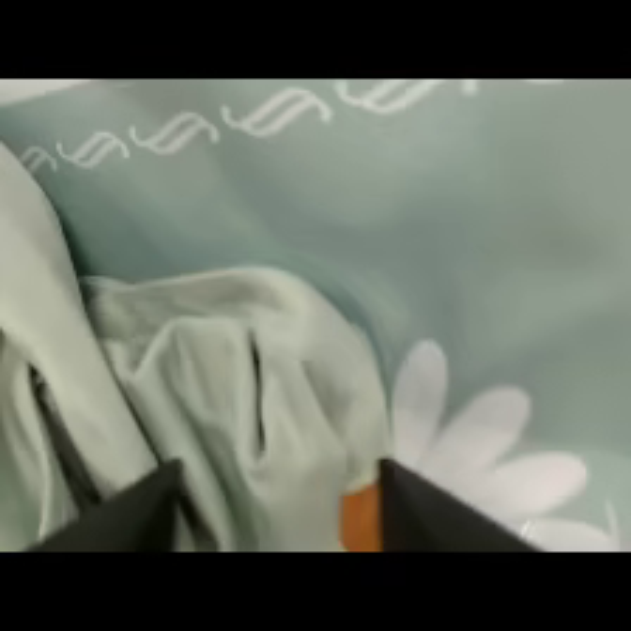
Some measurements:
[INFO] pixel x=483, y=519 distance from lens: 5.8 inches
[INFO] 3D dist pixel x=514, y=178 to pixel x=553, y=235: 0.6 inches
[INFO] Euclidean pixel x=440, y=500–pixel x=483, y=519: 0.5 inches
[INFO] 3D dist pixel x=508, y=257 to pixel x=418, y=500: 2.6 inches
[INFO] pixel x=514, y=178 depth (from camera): 6.1 inches
